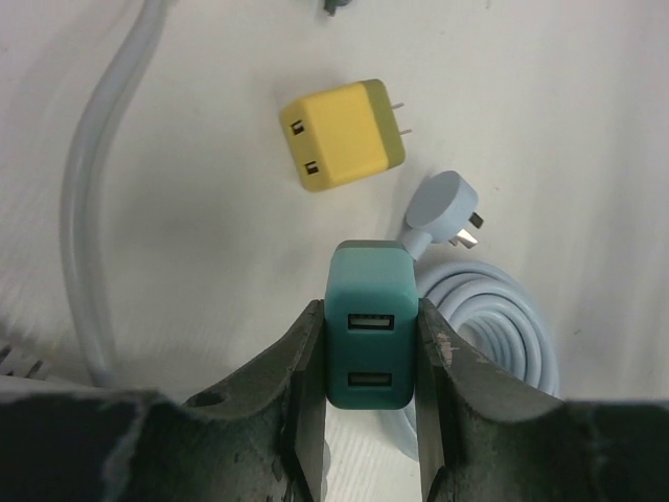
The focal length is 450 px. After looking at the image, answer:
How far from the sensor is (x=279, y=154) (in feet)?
0.680

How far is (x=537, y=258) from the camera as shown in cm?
30.7

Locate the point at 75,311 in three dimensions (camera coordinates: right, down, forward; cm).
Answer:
(-9.0, 2.1, 16.6)

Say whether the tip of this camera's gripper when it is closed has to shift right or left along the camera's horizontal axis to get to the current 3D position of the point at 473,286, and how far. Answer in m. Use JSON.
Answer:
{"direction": "right", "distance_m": 0.058}

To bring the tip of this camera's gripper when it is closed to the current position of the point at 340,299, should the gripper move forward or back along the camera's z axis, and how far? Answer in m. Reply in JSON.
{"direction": "back", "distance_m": 0.026}

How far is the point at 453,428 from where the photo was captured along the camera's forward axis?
0.068 meters

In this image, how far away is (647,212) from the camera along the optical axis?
1.315 ft

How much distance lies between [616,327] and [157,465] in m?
0.416

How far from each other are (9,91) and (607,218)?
394mm

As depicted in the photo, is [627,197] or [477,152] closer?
[477,152]

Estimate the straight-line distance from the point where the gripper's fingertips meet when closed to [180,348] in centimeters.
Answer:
8.3

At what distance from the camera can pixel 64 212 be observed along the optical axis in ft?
0.542

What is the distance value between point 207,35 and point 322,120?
5.8cm

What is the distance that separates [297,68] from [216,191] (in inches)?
2.80

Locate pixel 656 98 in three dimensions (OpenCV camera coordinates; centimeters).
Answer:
(32.2, -15.2, 41.9)

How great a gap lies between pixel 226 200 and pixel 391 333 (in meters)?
0.104

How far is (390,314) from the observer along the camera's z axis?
121 mm

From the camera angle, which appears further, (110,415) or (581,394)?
(581,394)

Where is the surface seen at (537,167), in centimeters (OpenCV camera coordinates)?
(14.5, -6.0, 31.0)

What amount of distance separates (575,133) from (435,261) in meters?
0.184

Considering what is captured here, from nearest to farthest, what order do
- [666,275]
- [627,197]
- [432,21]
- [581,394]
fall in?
[432,21] → [581,394] → [627,197] → [666,275]

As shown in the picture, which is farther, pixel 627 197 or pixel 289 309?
pixel 627 197

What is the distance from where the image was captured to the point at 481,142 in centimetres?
27.9

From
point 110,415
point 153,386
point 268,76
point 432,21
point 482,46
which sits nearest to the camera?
point 110,415

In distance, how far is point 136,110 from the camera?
6.99 inches

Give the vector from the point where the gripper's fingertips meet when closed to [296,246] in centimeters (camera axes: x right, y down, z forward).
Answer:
(-3.0, -2.1, 6.2)

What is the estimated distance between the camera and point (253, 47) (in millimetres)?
202
